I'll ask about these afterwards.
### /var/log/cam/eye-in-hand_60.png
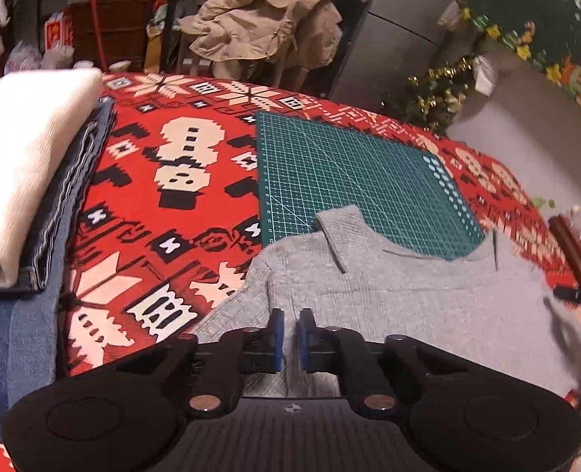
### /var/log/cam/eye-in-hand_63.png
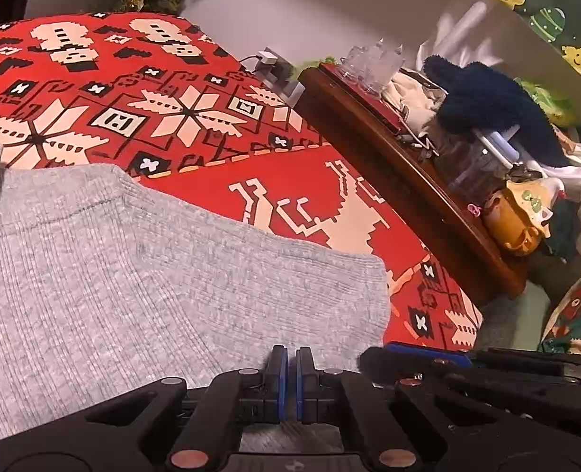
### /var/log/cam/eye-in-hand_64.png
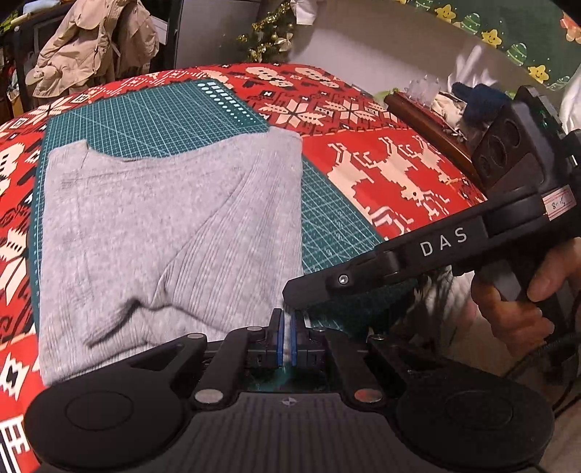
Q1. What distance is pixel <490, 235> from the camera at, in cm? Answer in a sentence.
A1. Its depth is about 9.8 cm.

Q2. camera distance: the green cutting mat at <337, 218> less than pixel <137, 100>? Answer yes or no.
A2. yes

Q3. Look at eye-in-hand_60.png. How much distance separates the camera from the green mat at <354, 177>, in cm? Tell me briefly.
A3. Roughly 31.6 cm.

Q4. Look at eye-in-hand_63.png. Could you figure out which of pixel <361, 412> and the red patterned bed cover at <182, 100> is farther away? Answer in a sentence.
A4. My answer is the red patterned bed cover at <182, 100>.

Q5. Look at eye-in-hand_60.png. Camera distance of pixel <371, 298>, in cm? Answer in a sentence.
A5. It's roughly 20.5 cm from the lens.

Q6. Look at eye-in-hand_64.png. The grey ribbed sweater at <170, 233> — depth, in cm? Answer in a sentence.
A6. That's 16.6 cm.

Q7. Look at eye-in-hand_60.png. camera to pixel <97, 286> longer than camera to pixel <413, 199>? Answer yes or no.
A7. no

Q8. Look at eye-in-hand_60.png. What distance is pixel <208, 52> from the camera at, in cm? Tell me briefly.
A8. Somewhere near 77.9 cm.

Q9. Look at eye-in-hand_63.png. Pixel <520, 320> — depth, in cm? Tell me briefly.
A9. Around 43.4 cm.

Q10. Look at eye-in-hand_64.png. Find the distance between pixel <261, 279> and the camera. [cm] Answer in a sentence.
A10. Its depth is about 17.0 cm.

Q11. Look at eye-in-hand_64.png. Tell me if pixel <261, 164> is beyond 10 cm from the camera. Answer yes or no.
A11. yes

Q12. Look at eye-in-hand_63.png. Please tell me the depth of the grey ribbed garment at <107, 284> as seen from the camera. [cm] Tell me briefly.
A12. 13.8 cm.

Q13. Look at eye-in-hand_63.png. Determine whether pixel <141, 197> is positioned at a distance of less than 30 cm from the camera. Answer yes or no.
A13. yes

